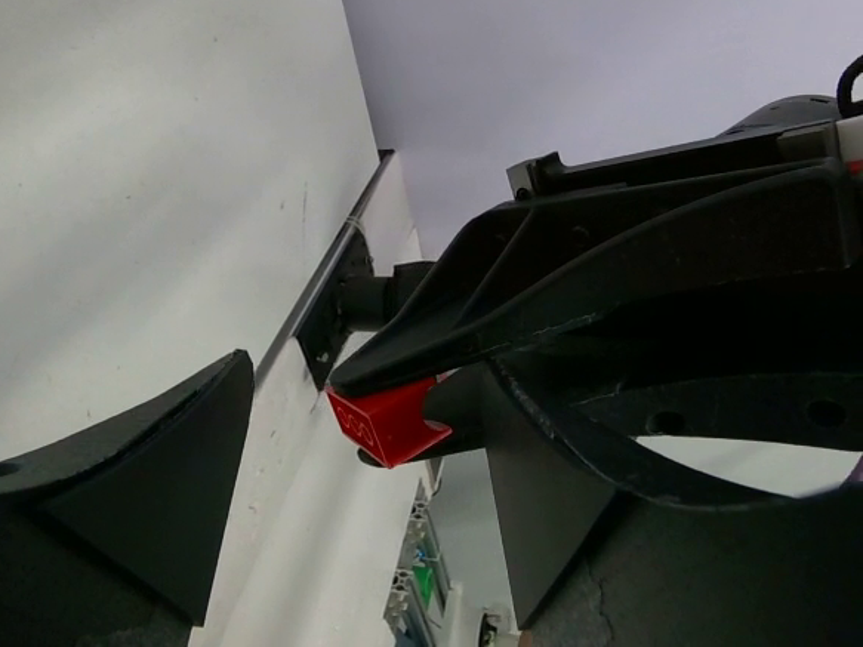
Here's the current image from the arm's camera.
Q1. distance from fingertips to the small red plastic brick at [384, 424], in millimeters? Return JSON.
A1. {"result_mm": 18}

